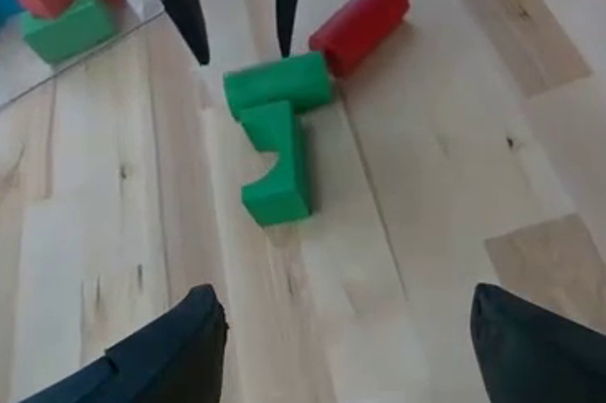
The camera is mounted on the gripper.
Query: Always grabbing the leftmost remaining item in view, which of the long green block @ (x=68, y=35) or the green bar @ (x=291, y=78) gets picked second?
Result: the green bar
Query: Sorting the green bar @ (x=291, y=78) and the long green block @ (x=68, y=35) by pixel x in ascending order, which comes first, the long green block @ (x=68, y=35) or the green bar @ (x=291, y=78)?
Result: the long green block
